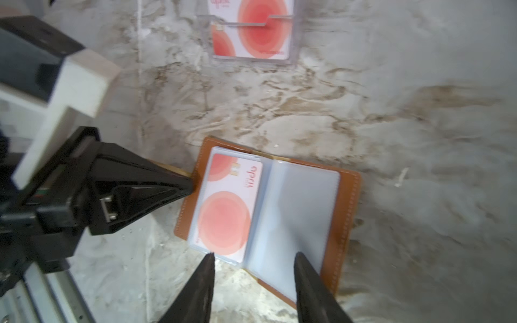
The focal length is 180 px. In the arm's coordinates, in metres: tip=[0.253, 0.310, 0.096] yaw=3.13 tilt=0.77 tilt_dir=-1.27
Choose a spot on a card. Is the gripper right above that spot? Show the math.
Card: pixel (229, 199)
Where the gripper would land: (273, 242)
Offset right in the image ≈ -0.042 m
Offset up in the image ≈ 0.035 m
Image right, in the arm's axes = (cos(yaw), sin(yaw)) = (cos(3.13), sin(3.13)) = (-1.000, 0.012)
Image up, in the arm's axes = (-sin(yaw), cos(yaw)) = (-0.012, -1.000)
Move = offset right × image right + offset up × image up = -0.042 × (-1.000, 0.012) + 0.035 × (-0.012, -1.000) = (0.042, -0.036) m
New position = tip + move = (0.253, 0.310) + (0.042, -0.036) = (0.295, 0.274) m
Length of the move = √(0.042² + (-0.036)²) = 0.055 m
Lined up (within 0.02 m)? 0.055 ≥ 0.02, so no
